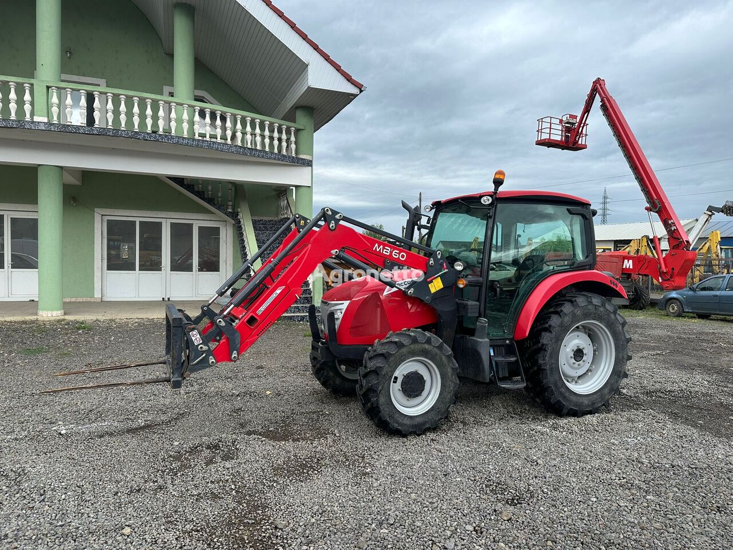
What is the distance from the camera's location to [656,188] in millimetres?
14070

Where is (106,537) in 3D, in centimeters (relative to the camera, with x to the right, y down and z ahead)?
(-150, 151, 263)

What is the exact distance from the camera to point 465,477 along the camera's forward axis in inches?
134

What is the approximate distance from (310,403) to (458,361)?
1700mm

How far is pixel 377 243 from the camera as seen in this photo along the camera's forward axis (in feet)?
14.1

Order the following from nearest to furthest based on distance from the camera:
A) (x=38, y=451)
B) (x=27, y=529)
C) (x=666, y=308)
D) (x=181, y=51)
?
(x=27, y=529) → (x=38, y=451) → (x=181, y=51) → (x=666, y=308)

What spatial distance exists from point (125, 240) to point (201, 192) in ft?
8.11

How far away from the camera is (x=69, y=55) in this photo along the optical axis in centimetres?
1216

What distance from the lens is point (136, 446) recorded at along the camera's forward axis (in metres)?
3.86

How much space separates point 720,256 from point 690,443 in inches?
942

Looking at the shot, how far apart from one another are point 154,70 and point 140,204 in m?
3.88

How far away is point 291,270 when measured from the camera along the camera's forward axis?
402cm

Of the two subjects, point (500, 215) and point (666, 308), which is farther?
point (666, 308)

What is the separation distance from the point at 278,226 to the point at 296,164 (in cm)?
250

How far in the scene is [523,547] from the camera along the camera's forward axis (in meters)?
2.63

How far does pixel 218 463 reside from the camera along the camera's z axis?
11.7 feet

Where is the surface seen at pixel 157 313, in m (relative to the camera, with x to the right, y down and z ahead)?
(-4.77, 0.88, 10.46)

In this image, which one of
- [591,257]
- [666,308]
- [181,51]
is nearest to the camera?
[591,257]

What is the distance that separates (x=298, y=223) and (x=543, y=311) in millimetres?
2651

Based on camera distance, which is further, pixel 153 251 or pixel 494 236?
pixel 153 251

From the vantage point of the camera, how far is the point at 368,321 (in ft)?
14.7

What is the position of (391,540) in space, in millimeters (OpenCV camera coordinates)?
(149, 1551, 2674)

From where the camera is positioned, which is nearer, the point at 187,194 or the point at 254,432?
the point at 254,432
